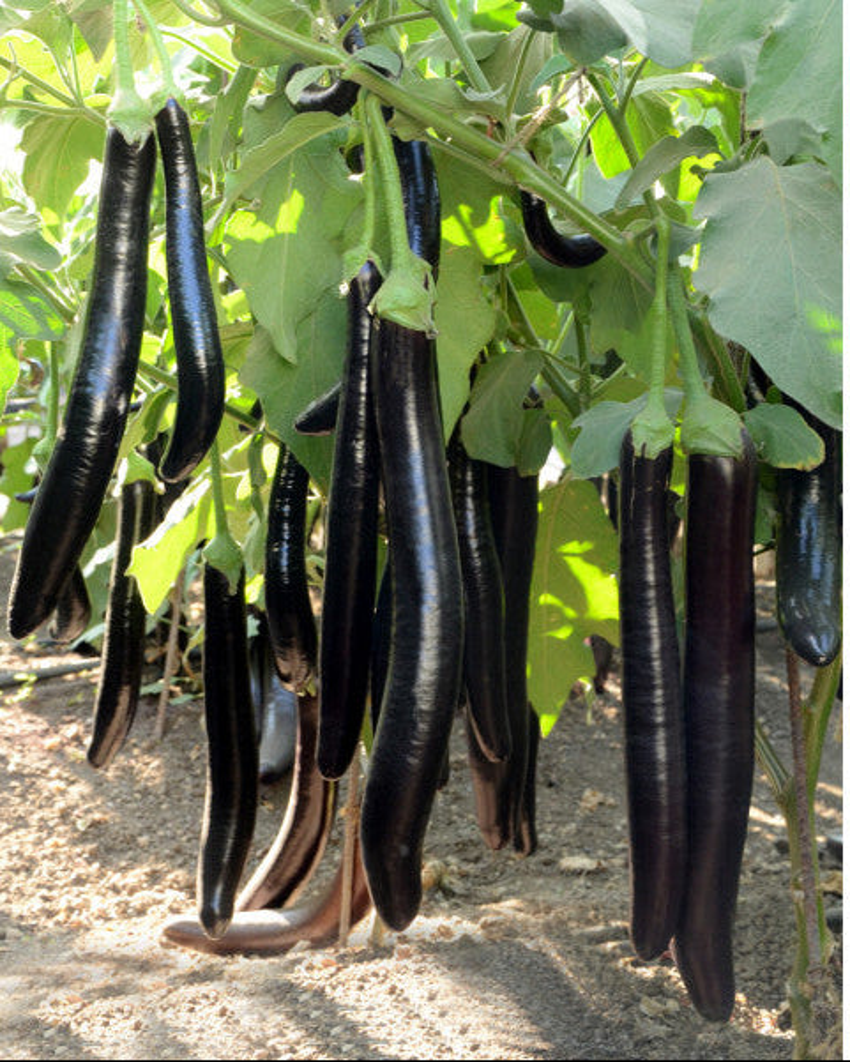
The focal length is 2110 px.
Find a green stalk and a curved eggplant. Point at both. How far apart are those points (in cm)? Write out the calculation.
Green stalk: at (658, 317), depth ~ 105.3 cm
Curved eggplant: at (716, 718), depth ~ 103.1 cm
Difference in the image plane ~ 20.0 cm
Depth difference = 105.3 - 103.1 = 2.2 cm
Straight-line distance = sqrt(difference in the image plane**2 + depth difference**2) = sqrt(20.0**2 + 2.2**2) = 20.1 cm
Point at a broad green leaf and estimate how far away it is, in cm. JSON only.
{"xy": [780, 274], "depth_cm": 102.0}
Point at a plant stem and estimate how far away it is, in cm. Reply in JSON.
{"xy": [387, 179], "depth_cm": 100.9}
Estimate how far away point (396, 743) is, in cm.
97.0
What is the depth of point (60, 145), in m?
1.463
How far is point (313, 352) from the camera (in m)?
1.184
